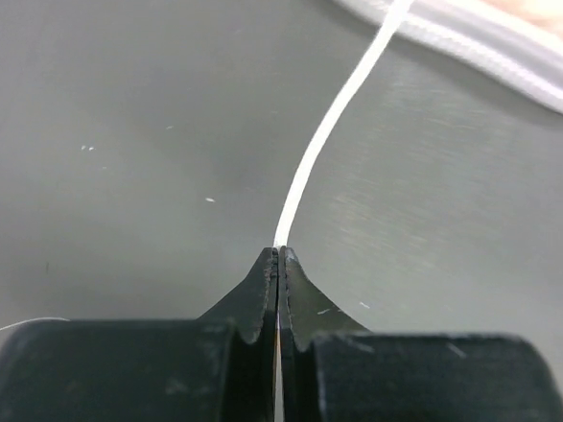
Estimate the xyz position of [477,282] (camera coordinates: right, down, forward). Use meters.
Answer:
(0.120, 0.044, 0.231)

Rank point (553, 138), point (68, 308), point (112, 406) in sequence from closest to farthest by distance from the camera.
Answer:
1. point (112, 406)
2. point (553, 138)
3. point (68, 308)

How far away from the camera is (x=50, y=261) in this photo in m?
0.245

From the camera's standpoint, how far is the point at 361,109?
0.745 feet

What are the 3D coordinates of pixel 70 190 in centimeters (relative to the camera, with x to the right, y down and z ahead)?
(-13.8, -1.3, 24.1)

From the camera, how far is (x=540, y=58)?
0.187 metres

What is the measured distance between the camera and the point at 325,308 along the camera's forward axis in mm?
89

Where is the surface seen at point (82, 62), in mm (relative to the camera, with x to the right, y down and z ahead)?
(-127, -94, 234)

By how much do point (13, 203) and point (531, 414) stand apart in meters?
0.292

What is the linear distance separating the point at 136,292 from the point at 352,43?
0.679ft

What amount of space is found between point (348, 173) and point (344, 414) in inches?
8.17

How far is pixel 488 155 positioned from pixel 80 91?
0.844 ft

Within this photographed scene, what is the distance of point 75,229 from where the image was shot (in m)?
0.243

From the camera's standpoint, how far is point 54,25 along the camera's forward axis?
9.20 inches

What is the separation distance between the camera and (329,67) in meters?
0.226

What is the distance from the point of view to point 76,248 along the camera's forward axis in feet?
0.799

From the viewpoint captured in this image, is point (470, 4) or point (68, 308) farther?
point (68, 308)

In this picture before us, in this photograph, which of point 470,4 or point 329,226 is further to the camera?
point 329,226

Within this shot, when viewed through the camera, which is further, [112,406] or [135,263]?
[135,263]

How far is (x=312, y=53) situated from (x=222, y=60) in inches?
2.18

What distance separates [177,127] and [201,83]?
0.031 metres

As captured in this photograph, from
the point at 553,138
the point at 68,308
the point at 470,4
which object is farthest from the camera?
the point at 68,308

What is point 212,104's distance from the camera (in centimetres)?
23.2
